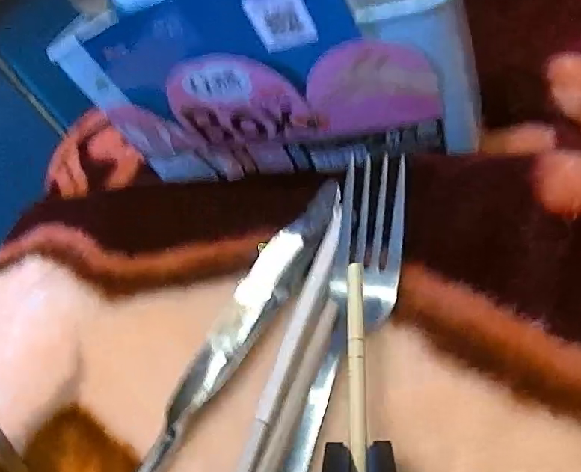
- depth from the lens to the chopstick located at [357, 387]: 12.8 cm
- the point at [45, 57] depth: 63.6 cm
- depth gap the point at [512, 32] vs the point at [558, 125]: 3.7 cm
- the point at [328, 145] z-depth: 20.1 cm
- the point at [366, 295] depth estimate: 15.5 cm
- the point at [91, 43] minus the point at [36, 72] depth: -45.1 cm
